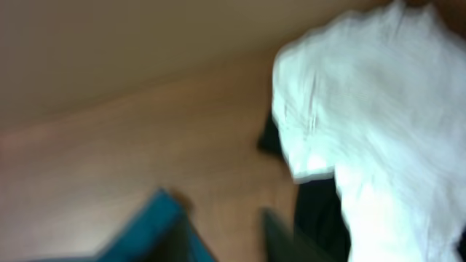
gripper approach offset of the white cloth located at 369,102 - 304 mm
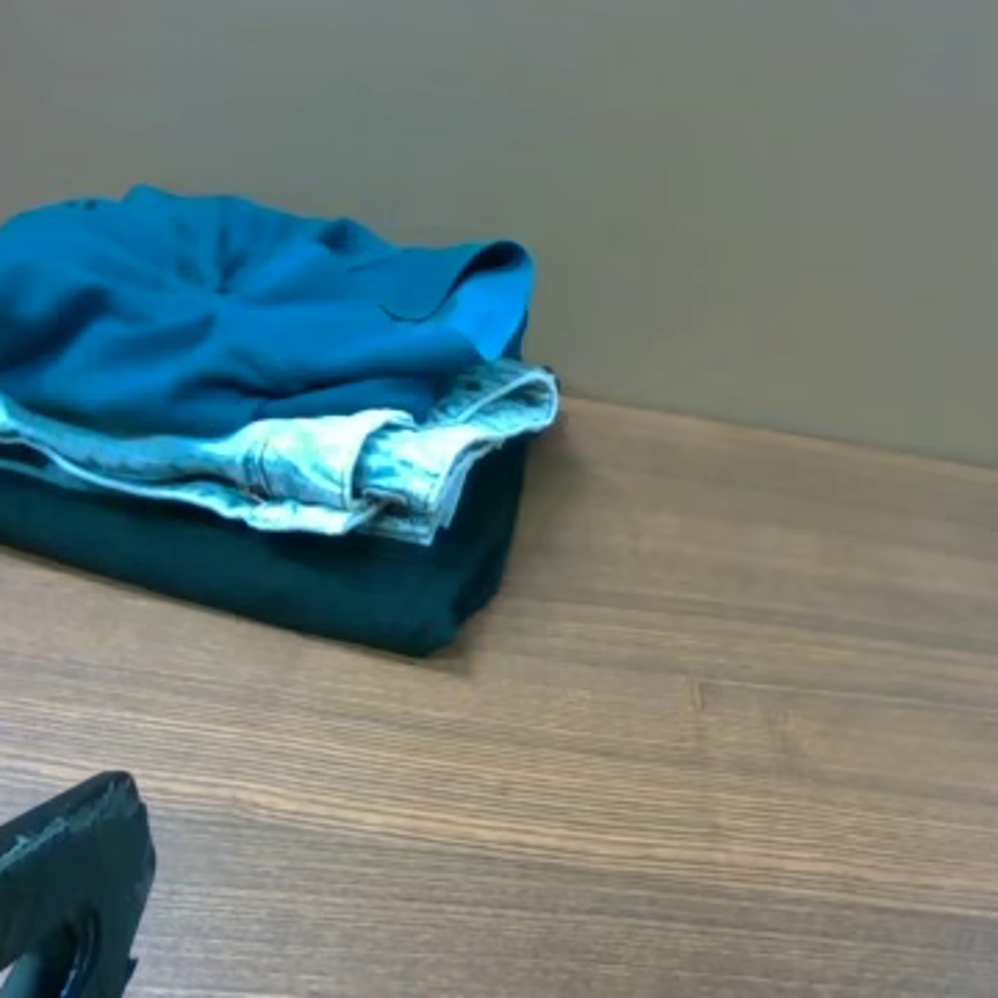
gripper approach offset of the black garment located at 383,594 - 244 mm
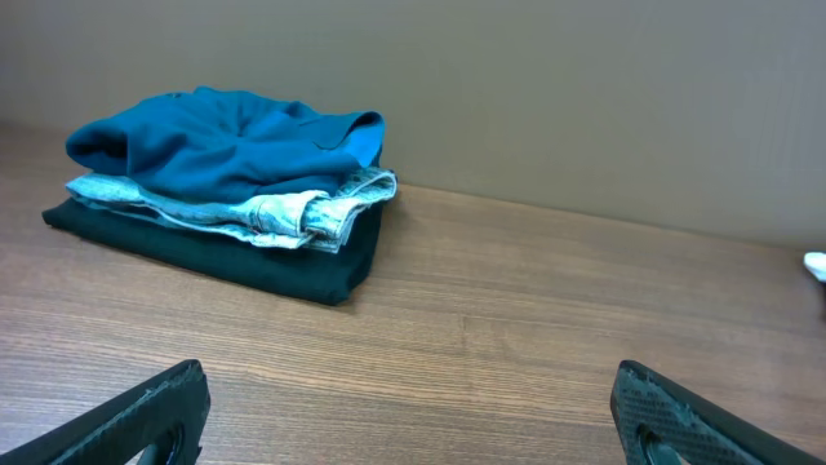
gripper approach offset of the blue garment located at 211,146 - 304 mm
